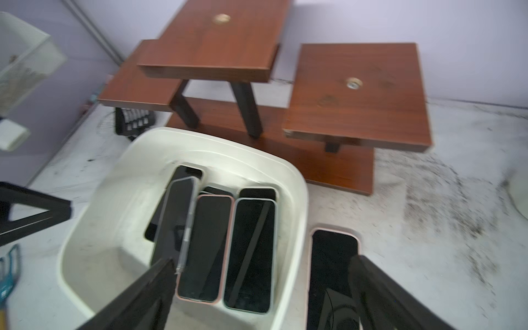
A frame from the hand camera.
From the wrist cam's point of view, where is the phone at (x=248, y=292) relative to the gripper's aim, horizontally and vertically? (in meters)

0.020 metres to the left and 0.192 metres down to line up with the phone at (x=248, y=292).

How far ahead of the fingertips, along the approach axis, is the phone at (x=248, y=292)? (in meters)

About 0.101 metres.

